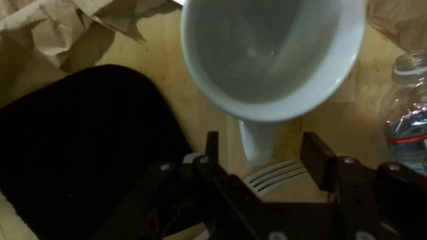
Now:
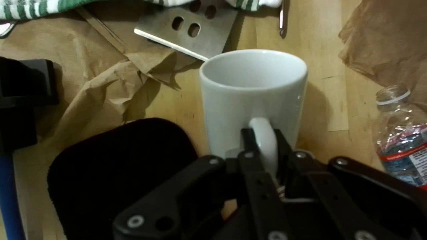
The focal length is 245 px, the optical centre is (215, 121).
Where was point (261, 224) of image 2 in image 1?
on the gripper
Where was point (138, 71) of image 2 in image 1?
[77, 9]
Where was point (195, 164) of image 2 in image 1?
on the gripper
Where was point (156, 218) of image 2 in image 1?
on the gripper
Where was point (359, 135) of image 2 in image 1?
[364, 109]
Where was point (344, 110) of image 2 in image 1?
[352, 77]
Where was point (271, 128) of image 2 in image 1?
moved
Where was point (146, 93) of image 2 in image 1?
[96, 43]
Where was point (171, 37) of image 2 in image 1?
out of view
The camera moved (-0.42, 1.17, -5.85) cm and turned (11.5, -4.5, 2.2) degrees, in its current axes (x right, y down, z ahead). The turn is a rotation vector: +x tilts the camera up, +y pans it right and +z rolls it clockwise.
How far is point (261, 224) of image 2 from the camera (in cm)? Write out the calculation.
Match in image 1: it moves with the camera, so can't triangulate
Depth by eye ≈ 7.3 cm
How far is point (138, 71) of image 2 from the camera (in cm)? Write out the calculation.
Match in image 1: (77, 9)
Lens distortion: small
Corrected for the turn = (77, 9) rotated by (-11.5, 4.5, -2.2) degrees = (106, 72)
Shift in x = 106 - 138 = -32 px
Pixels from centre = 106 - 215 = -109 px
Depth = (focal length * move right - pixels from centre * move ahead) / shift = (245 * (-0.42) - (-109) * (-5.85)) / (-32) = (-102.9 - 637.65) / (-32) = -740.55 / (-32) = 23.1 cm
